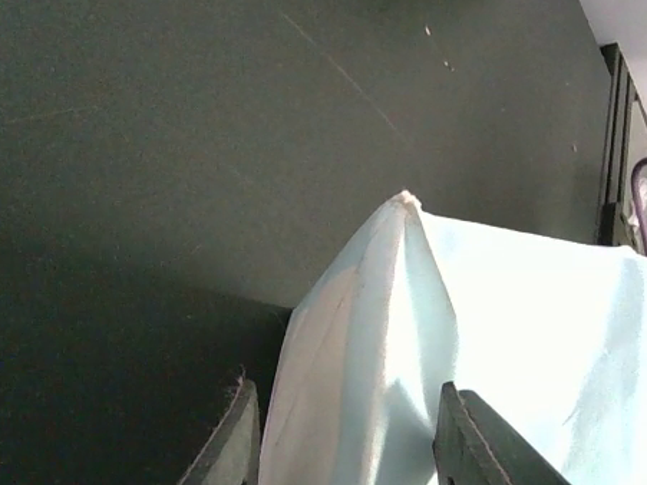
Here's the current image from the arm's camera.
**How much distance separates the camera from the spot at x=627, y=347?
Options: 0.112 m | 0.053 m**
0.112 m

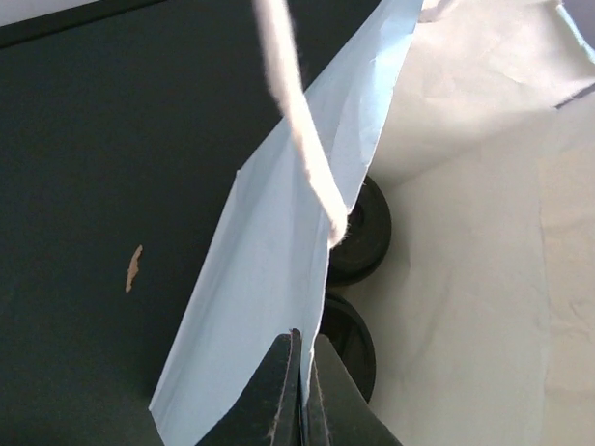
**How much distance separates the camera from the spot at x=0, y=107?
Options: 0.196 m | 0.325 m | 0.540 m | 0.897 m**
0.325 m

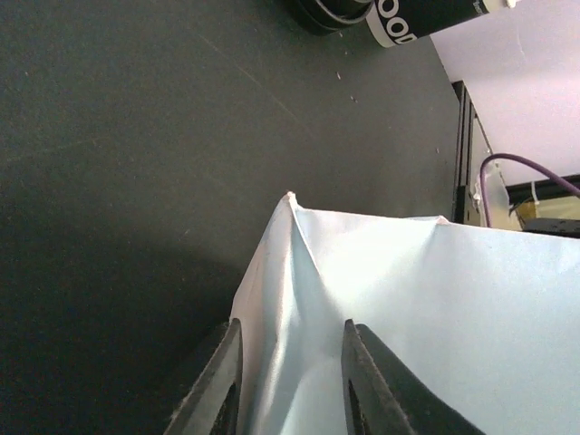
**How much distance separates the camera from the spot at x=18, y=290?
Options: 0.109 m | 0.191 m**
0.109 m

